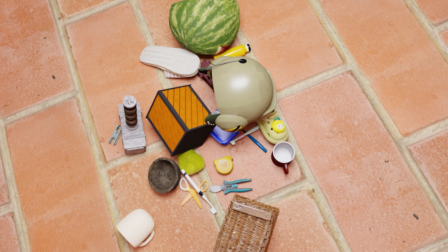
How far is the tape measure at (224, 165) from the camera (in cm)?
111.9
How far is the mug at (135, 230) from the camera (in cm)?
105.6
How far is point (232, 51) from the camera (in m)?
1.212
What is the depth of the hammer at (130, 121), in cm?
104.3
